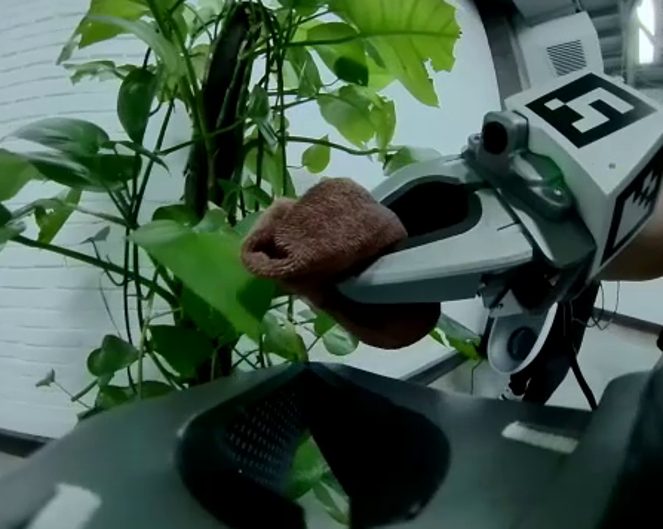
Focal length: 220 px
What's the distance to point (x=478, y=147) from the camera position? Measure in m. Its depth is about 0.114 metres.
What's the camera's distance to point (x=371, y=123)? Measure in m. Somewhere near 0.405 metres.
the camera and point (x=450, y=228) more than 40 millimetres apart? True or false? True.
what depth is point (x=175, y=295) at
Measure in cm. I'd estimate 26.7 centimetres.
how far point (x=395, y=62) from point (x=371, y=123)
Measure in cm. ~17.7 centimetres
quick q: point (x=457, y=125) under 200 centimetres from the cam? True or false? True.
